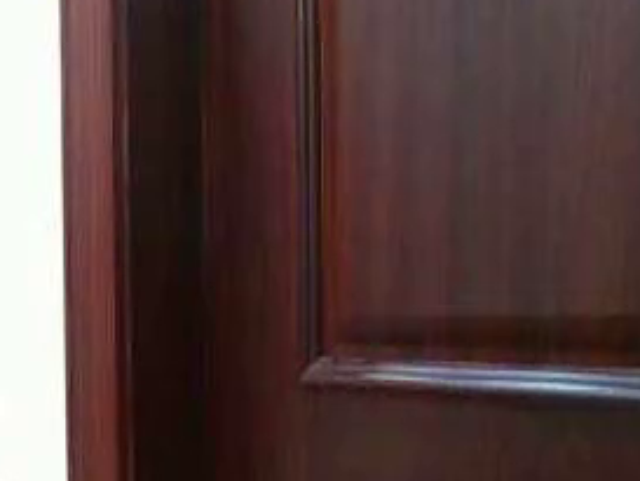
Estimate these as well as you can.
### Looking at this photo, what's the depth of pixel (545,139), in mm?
567 mm

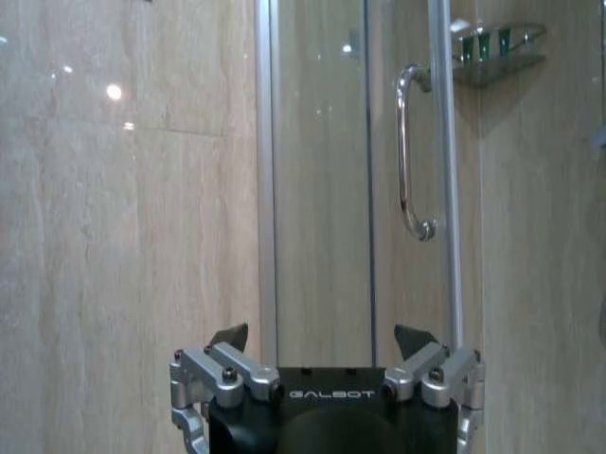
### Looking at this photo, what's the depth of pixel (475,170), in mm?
1153 mm

